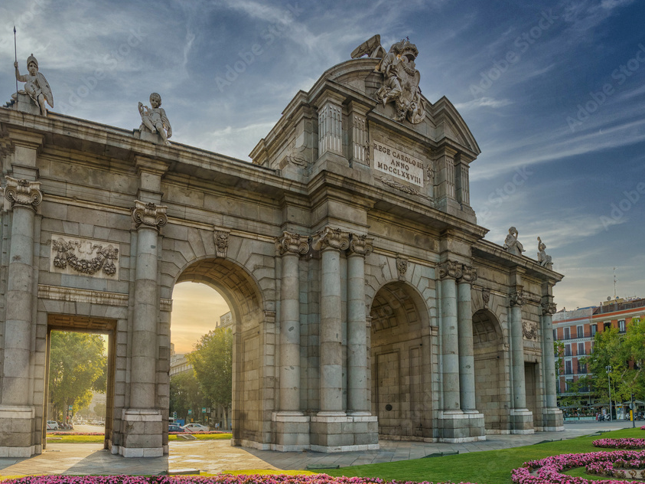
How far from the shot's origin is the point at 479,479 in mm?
14266

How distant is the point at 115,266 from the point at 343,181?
953 centimetres

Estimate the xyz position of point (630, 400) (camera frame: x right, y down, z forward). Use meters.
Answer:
(34.44, 17.64, 66.98)

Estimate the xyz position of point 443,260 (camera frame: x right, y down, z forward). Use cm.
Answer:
(606, 93, 2964)

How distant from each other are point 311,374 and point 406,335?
7925 mm

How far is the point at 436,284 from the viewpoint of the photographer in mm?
29586

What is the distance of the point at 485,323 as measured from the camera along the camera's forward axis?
36533 millimetres

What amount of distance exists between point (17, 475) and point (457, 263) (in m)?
21.6

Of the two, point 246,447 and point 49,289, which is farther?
point 246,447

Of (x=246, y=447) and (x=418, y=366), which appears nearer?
(x=246, y=447)

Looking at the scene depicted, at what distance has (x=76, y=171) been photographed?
67.3ft

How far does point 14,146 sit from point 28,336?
632 cm

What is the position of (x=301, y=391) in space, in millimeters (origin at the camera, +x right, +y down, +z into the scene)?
(-863, 5987, 23568)

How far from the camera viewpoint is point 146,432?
63.3 feet

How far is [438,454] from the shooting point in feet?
66.4

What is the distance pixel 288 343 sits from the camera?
23.3 meters

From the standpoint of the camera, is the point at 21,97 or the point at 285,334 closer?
the point at 21,97

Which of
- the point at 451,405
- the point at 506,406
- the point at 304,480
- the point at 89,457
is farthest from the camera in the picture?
the point at 506,406

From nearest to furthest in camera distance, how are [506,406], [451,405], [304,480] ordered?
[304,480], [451,405], [506,406]

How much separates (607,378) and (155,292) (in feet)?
222

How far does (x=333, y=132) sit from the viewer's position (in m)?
25.6

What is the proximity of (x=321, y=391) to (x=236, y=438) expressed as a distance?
16.4 ft

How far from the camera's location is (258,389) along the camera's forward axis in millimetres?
24247
